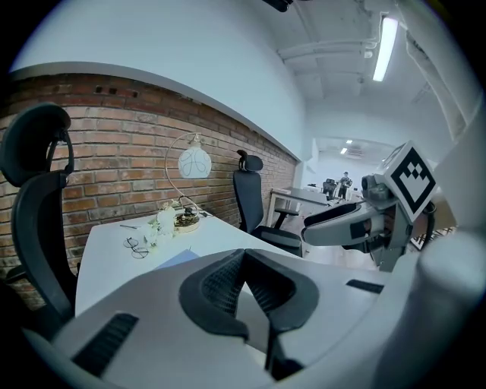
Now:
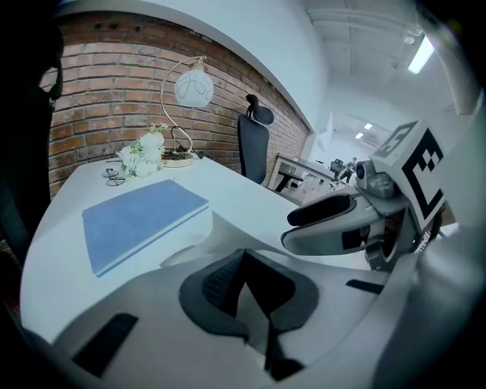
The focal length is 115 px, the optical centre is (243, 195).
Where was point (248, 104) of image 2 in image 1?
[239, 156]
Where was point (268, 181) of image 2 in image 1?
[266, 217]
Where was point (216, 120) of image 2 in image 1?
[213, 175]
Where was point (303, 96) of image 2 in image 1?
[285, 134]
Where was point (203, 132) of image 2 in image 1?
[203, 188]
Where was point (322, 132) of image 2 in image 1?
[308, 159]
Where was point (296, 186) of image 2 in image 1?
[294, 214]
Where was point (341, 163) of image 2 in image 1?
[332, 182]
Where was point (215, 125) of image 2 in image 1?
[212, 180]
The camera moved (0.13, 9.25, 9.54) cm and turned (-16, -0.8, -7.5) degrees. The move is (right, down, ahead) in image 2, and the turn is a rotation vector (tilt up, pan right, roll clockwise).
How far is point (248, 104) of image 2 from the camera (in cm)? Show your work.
In image 1: (239, 156)
Lens distortion: too large to triangulate
Depth by eye: about 77.4 cm
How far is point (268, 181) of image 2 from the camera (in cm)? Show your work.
In image 1: (266, 217)
Lens distortion: small
Corrected for the turn = (266, 217) rotated by (16, 0.8, 7.5) degrees = (266, 188)
Disparity in y = 188 - 181 = 7 px, too small to triangulate
Depth by eye: about 175.9 cm
